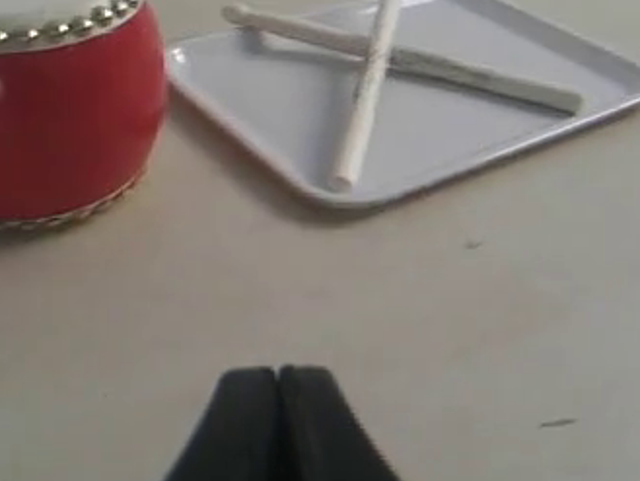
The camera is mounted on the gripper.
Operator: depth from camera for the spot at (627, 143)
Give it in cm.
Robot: I'd say 53.0 cm.
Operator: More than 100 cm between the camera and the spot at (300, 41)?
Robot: no
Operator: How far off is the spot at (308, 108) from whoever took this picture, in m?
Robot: 0.534 m or so.
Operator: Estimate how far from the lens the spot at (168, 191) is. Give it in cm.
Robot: 46.2 cm.
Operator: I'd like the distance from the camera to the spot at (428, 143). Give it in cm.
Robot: I'd say 51.1 cm.
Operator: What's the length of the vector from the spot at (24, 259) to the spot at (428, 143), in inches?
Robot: It comes to 8.6 in.
